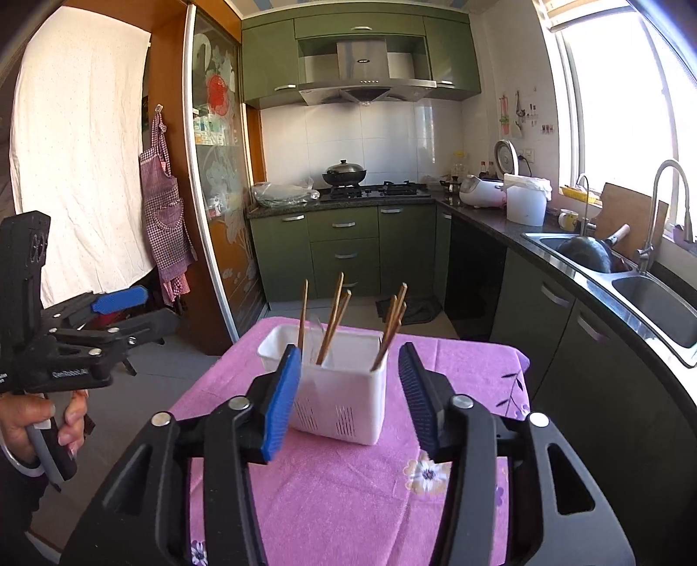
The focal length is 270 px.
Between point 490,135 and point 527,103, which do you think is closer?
point 527,103

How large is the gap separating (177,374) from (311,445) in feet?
5.041

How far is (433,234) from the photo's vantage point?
1.748 metres

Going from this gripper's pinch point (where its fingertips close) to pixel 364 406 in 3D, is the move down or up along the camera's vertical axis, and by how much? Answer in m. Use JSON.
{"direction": "down", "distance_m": 0.094}

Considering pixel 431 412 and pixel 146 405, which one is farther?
pixel 146 405

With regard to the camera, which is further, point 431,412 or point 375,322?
point 375,322

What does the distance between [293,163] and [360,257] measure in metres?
0.987

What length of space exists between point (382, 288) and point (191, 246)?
131.1 centimetres

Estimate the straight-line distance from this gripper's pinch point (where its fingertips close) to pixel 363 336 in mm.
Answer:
174

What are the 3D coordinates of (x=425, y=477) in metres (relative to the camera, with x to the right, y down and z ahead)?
(0.100, 0.240, 0.265)

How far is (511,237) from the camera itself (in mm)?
834

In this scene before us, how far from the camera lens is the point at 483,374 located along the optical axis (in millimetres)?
410

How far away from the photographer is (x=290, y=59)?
1.333m

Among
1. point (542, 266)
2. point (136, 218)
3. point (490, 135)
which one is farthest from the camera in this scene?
point (490, 135)

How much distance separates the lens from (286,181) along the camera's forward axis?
6.827ft

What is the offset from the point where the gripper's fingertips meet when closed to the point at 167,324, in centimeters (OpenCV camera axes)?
(-12.2, -1.1, 2.2)

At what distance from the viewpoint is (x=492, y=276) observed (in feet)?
3.311

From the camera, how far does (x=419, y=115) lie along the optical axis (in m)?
1.847

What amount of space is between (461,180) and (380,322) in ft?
4.076

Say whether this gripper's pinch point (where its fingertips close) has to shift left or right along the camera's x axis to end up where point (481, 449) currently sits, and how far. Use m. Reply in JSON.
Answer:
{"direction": "right", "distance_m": 0.035}

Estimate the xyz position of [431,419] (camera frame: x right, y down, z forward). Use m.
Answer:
(0.026, 0.040, 0.072)

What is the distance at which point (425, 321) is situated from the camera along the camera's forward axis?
176.7cm

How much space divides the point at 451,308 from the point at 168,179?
1.752 meters

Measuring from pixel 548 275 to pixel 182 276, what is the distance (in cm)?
161.8

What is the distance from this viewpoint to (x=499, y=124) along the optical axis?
1422mm

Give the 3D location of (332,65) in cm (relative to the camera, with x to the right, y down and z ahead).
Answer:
(-11.4, -180.5, 162.3)

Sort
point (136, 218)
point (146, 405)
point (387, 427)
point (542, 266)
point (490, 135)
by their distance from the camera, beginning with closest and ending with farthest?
point (387, 427) < point (542, 266) < point (136, 218) < point (146, 405) < point (490, 135)
